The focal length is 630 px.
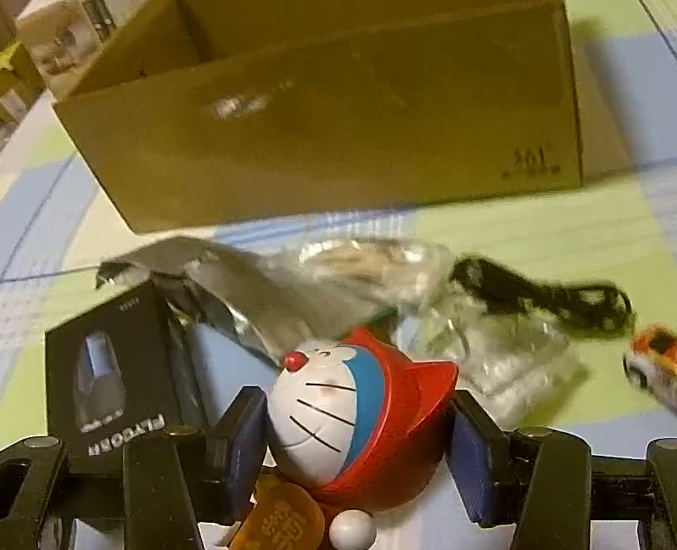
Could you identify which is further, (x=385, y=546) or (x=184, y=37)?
(x=184, y=37)

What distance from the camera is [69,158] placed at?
61.2cm

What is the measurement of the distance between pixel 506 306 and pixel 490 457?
0.189 meters

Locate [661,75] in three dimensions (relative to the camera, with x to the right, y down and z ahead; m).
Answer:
(0.248, -0.153, 0.426)

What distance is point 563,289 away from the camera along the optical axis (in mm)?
287

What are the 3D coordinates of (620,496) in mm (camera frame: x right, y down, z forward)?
(42, 34, 84)

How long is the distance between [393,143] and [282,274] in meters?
0.104

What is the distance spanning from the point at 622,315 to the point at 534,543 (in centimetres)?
25.0

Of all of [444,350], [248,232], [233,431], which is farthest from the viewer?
[248,232]

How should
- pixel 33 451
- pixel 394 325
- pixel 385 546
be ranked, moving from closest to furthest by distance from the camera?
pixel 33 451
pixel 385 546
pixel 394 325

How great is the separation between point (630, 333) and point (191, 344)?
25.2 centimetres

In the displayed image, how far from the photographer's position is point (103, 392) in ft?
1.018

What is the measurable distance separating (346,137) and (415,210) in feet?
0.225

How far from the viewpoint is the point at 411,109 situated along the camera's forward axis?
13.71 inches

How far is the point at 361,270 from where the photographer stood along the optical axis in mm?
345

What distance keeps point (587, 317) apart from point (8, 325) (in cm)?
41.4

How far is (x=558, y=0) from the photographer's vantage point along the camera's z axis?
28.6cm

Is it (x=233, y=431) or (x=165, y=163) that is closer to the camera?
(x=233, y=431)

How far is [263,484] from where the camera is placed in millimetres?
121

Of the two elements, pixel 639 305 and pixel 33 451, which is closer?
pixel 33 451

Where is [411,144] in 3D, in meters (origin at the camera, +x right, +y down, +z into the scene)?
(0.043, -0.077, 0.369)

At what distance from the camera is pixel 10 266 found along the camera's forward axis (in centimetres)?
50.9

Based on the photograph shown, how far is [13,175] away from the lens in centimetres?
63.0
